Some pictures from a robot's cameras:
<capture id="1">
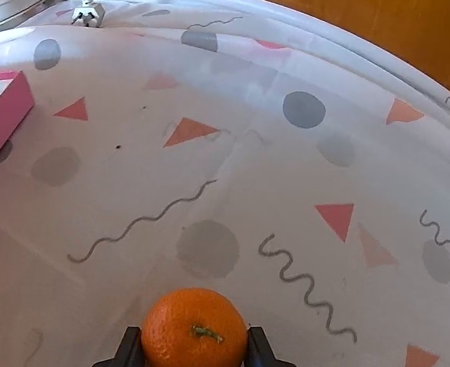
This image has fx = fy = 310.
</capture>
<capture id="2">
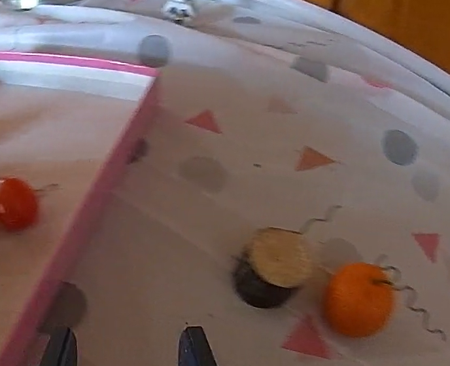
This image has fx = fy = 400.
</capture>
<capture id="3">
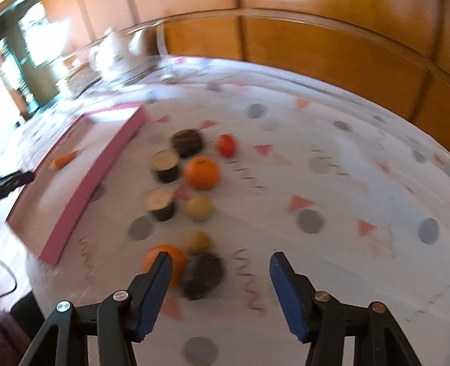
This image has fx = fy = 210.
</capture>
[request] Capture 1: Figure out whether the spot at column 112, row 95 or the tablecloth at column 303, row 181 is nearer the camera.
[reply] the tablecloth at column 303, row 181
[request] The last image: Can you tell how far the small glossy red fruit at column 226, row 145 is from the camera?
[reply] 26.1 cm
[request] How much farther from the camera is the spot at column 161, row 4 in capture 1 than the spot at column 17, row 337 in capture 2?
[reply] 19.3 cm
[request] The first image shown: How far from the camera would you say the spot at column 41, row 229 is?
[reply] 14.2 cm
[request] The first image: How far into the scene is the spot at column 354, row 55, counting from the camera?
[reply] 26.7 cm
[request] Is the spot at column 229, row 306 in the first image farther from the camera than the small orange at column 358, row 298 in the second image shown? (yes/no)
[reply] no
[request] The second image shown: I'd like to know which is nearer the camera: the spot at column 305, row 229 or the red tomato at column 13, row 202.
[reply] the red tomato at column 13, row 202
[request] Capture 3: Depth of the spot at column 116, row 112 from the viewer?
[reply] 35.6 cm
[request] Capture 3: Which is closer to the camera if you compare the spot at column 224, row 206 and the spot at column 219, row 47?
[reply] the spot at column 224, row 206
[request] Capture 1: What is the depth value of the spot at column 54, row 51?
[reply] 23.3 cm
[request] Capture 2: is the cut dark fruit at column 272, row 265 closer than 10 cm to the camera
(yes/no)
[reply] no
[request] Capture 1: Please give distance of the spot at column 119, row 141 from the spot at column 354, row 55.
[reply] 22.8 cm
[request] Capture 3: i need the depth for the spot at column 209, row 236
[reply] 20.7 cm
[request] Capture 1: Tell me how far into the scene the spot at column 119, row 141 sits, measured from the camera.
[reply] 18.6 cm
